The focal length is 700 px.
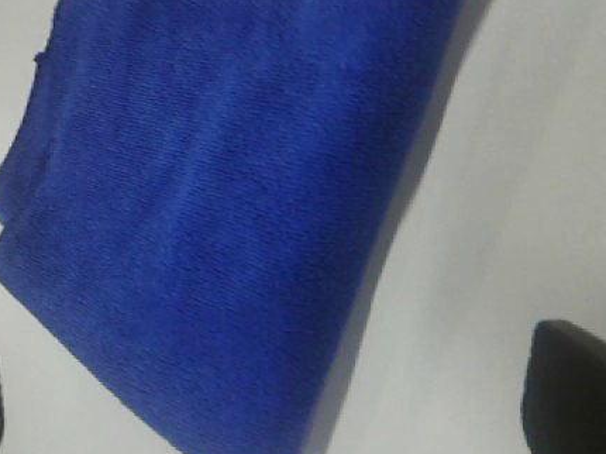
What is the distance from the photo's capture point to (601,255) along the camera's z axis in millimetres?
143

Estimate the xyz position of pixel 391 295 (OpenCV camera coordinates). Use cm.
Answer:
(2.2, 1.7, 17.7)

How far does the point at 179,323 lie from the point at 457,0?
0.370 ft

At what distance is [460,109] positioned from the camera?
0.166 m

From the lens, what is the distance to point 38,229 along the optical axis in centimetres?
25.1

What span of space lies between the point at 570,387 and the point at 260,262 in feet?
0.297

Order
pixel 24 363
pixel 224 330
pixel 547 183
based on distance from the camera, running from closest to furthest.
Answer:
pixel 547 183 < pixel 224 330 < pixel 24 363

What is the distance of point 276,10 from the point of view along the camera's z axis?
191mm

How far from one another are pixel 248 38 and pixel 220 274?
67 mm

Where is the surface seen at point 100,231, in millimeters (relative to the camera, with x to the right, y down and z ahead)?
(-68, 2, 233)

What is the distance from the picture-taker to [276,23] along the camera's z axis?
0.626 feet

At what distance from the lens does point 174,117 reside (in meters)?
0.217

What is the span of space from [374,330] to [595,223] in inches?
2.35

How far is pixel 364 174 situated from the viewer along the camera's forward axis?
170mm

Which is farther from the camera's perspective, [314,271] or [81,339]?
[81,339]

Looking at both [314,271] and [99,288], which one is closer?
[314,271]

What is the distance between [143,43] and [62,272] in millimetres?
83

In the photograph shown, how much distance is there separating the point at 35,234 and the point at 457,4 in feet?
0.552

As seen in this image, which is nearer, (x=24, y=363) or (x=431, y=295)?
(x=431, y=295)

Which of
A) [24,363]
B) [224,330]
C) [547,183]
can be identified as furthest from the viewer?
[24,363]

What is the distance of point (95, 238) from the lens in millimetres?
234

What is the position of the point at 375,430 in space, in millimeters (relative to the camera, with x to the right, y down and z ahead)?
(18, 50, 178)

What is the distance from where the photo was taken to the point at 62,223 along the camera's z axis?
0.244 metres
